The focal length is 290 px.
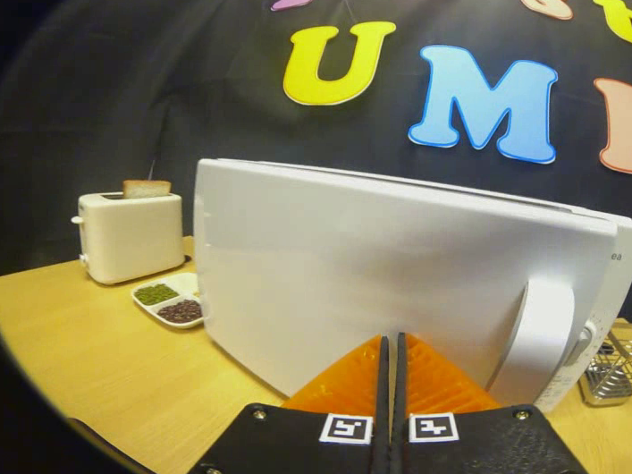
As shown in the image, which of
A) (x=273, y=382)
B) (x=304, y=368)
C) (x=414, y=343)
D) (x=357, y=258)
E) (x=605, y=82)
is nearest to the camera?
(x=414, y=343)

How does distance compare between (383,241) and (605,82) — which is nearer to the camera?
(383,241)

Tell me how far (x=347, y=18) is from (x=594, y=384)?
3.343 feet

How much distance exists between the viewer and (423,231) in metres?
0.127

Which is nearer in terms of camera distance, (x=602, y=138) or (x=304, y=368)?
(x=304, y=368)

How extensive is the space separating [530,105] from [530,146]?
11.1cm

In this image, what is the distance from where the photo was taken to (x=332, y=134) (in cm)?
63.4

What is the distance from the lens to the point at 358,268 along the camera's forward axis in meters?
0.152

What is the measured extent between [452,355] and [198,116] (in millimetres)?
943

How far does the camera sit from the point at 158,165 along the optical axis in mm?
873

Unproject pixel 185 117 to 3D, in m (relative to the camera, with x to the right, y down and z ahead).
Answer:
(-0.456, -0.420, 0.819)

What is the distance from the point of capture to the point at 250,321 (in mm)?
229

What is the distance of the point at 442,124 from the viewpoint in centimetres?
52.8

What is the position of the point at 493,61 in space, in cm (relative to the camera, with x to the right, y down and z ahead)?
(37.1, -46.6, 45.8)

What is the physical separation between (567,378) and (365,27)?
0.887m

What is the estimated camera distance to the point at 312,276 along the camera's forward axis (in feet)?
0.567

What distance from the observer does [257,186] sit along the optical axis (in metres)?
0.195

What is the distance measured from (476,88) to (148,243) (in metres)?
0.743

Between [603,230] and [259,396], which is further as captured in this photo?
[259,396]

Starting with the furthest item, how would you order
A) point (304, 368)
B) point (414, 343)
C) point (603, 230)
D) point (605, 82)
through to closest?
point (605, 82) → point (304, 368) → point (414, 343) → point (603, 230)

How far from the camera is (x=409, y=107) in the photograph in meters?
0.554

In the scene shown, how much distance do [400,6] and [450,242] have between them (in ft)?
2.747

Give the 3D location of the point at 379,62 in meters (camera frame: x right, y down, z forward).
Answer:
(0.121, -0.477, 0.571)
